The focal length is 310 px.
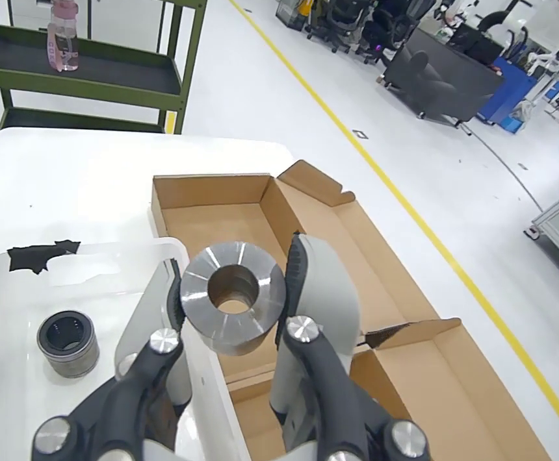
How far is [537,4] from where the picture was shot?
2.69 metres

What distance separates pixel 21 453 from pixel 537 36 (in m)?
4.95

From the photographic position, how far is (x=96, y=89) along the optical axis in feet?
3.05

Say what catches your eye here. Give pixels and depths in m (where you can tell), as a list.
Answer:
- thick silver metal ring (231, 298)
- bin (8, 345): 0.293 m
- sleeve (67, 345)

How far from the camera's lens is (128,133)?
1.981ft

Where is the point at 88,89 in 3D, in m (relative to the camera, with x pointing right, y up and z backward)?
(-0.593, 0.437, -0.920)

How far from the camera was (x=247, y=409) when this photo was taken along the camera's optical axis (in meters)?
0.35

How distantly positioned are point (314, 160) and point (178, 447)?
1.82 m

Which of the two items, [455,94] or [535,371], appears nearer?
[535,371]

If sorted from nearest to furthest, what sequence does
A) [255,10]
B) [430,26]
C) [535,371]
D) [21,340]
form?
[21,340]
[535,371]
[430,26]
[255,10]

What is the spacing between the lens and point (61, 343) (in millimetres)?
287

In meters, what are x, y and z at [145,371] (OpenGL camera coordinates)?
(-0.035, -0.036, -0.073)

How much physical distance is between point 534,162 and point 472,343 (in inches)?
167.69

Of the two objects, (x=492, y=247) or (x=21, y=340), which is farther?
(x=492, y=247)

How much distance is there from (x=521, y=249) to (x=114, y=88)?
2594mm

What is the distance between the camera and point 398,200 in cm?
203.2

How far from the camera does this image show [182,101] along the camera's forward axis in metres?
1.06

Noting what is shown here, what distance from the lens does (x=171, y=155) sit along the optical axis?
1.992 ft
